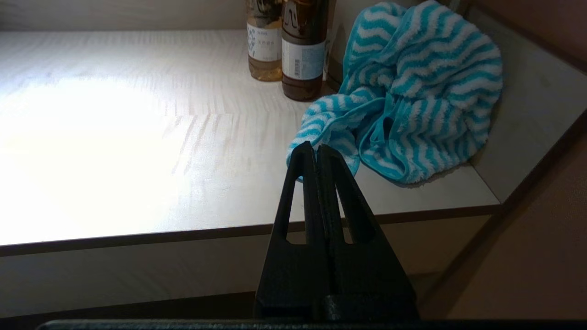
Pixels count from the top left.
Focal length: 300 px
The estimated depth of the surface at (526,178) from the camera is 12.2 in.
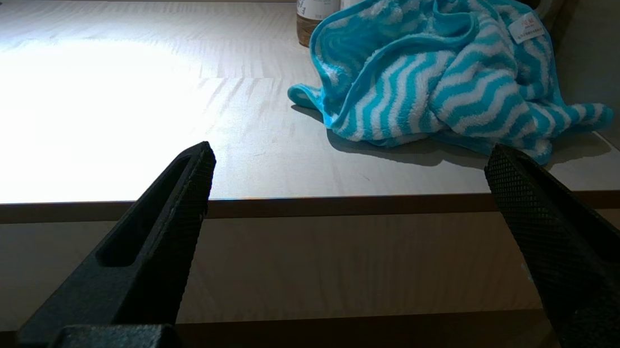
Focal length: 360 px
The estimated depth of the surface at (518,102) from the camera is 10.5 in.
